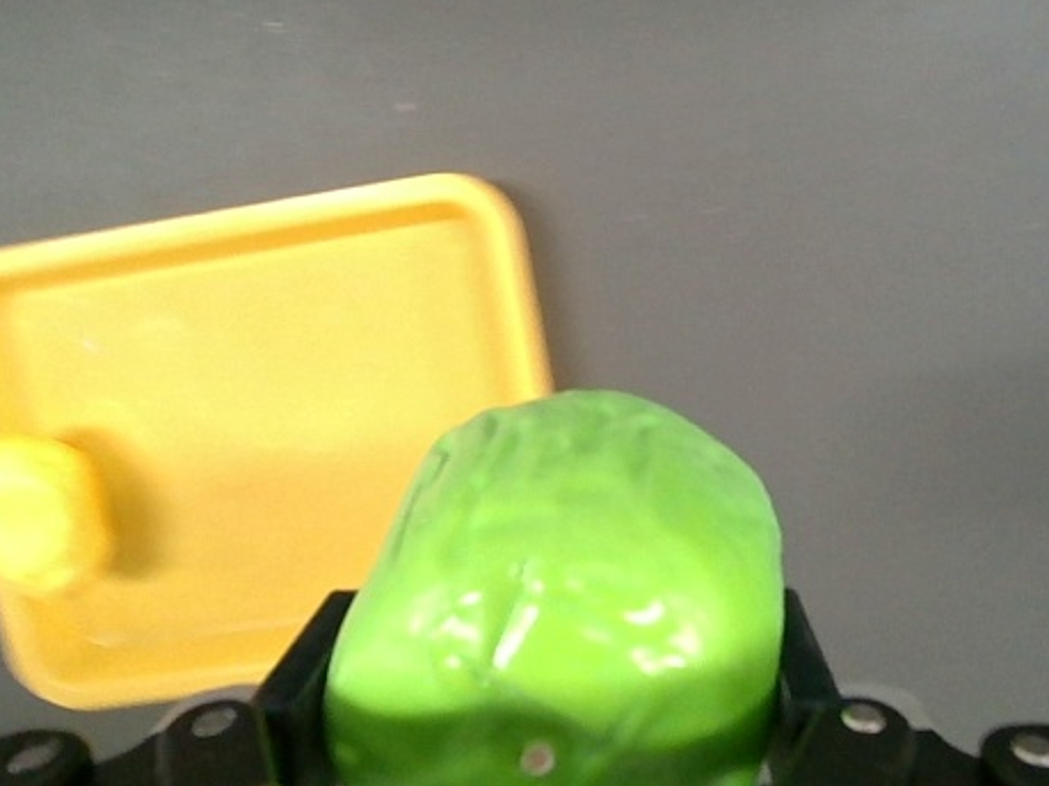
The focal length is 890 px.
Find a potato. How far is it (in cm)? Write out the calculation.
Pixel: (33, 512)
Endpoints: (12, 437), (63, 591)
Size in pixels = √((63 − 12)² + (591 − 437)²) = 162 px
Real size ≈ 8.7 cm
Depth = focal length × real size / size in pixels = 890 × 8.7 / 162 = 47.8 cm
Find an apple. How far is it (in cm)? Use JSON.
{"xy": [556, 634], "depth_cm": 11.0}
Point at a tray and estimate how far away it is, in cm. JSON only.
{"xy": [279, 257], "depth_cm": 48.0}
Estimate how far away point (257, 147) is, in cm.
47.2
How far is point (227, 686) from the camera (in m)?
0.503
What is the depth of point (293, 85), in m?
0.466
